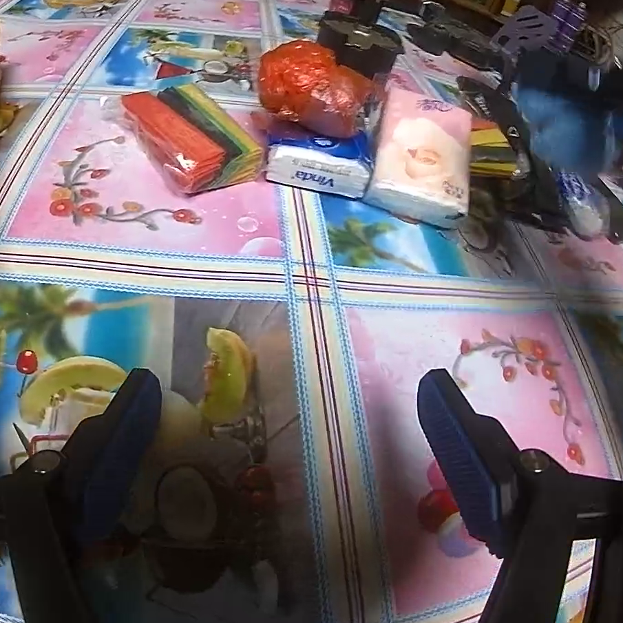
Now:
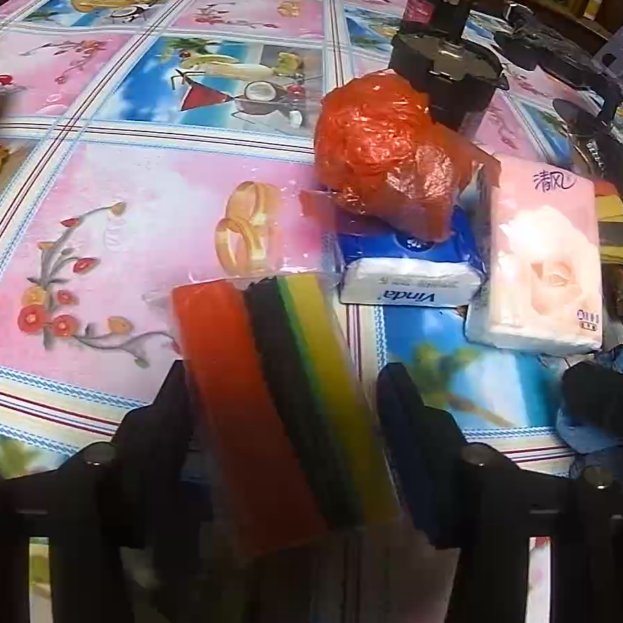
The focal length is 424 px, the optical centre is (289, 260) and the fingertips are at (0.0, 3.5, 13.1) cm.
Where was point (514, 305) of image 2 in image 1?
[392, 171]
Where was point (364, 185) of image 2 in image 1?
[296, 102]
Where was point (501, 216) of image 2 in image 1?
[388, 121]
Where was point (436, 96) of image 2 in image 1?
[348, 57]
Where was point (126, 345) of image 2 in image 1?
[138, 218]
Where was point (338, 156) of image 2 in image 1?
[276, 87]
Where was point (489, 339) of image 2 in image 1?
[380, 199]
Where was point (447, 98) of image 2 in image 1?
[358, 60]
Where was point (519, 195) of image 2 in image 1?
[403, 110]
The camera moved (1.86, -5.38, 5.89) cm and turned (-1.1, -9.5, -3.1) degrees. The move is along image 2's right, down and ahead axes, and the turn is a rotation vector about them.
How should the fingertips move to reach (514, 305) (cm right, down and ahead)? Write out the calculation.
Same point in image 1: (392, 171)
Lens distortion: too large to triangulate
Estimated depth ≈ 13.5 cm
Right of the camera ≈ 8.0 cm
Down from the camera ≈ 1.6 cm
From the fingertips = (right, down, depth) - fingertips = (8.0, 1.6, 13.5) - (0.0, 3.5, 13.1) = (8.0, -1.9, 0.4) cm
If I closed now, would that point be between the fingertips? no
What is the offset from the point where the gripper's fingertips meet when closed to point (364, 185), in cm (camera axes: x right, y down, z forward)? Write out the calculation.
Same point in image 1: (296, 102)
Lens distortion: too large to triangulate
Estimated depth ≈ 13.8 cm
Right of the camera = (x - centre x) × depth / focal length = (364 - 289) × 13.8 / 424 = 2.4 cm
Down from the camera = (y - centre y) × depth / focal length = (185 - 260) × 13.8 / 424 = -2.4 cm
From the fingertips = (right, down, depth) - fingertips = (2.4, -2.4, 13.8) - (0.0, 3.5, 13.1) = (2.4, -5.9, 0.7) cm
If I closed now, would that point be between the fingertips? no
